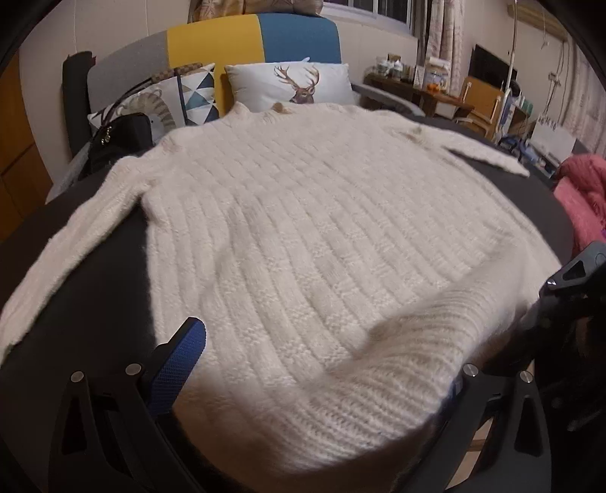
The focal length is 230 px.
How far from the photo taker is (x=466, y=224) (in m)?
0.192

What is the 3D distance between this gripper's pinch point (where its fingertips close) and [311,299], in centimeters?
1.5

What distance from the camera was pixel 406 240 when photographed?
0.573 ft

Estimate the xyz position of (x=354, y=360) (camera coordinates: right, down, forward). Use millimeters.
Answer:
(30, 58, 115)

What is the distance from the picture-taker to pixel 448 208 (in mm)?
207

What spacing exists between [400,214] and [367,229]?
42mm

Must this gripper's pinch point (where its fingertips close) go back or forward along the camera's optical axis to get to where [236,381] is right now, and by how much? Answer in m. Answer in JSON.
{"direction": "back", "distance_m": 0.023}

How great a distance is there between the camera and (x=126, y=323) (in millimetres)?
126

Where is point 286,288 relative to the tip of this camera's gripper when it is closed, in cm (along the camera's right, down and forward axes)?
(-0.8, -1.2, 1.4)

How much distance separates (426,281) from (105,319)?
243mm

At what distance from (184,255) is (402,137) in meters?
0.371

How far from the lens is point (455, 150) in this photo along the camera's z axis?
0.339m

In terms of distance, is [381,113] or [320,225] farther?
[381,113]

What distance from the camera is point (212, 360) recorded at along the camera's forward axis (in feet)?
0.377

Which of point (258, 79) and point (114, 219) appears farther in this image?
point (258, 79)

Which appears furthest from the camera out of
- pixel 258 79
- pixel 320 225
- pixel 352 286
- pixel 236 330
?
pixel 258 79

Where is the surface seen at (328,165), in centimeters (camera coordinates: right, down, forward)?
(3.4, -9.8, 24.9)

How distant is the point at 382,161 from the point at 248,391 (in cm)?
27.8

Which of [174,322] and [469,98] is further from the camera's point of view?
[469,98]

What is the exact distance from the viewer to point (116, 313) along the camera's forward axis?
0.428 ft

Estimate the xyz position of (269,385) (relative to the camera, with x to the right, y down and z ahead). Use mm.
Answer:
(-15, 69, 106)

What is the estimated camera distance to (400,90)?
40.12 inches

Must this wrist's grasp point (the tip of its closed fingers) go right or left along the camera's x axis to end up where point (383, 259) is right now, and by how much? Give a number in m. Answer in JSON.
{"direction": "right", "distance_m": 0.062}

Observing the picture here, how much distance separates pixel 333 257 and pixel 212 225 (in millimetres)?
98

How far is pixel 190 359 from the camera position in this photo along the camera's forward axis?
0.287ft

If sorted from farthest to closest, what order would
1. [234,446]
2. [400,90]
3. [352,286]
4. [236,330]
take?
[400,90] → [352,286] → [236,330] → [234,446]

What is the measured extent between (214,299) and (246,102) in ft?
2.605
